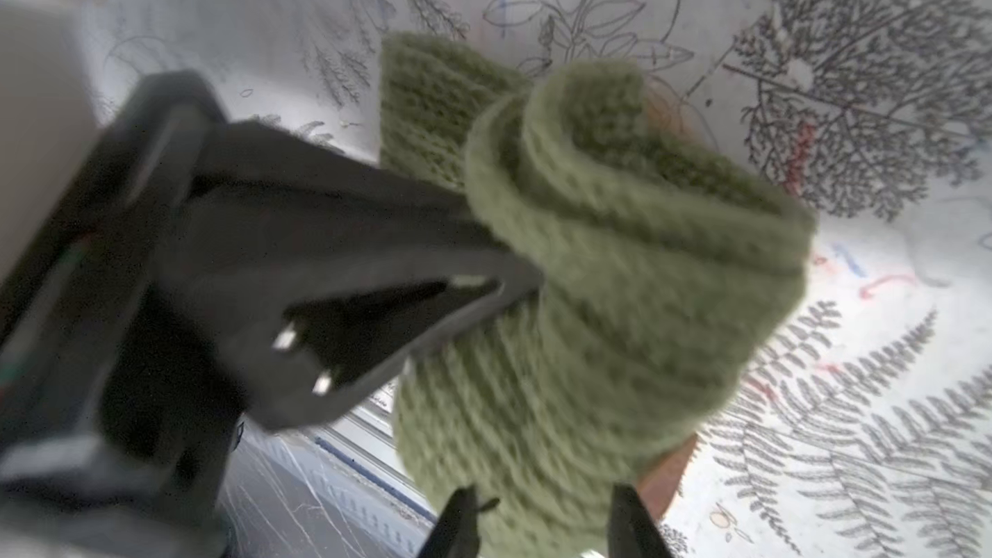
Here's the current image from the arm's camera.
[INFO] the knit depth along approach from the fingertips (millimeters): 19
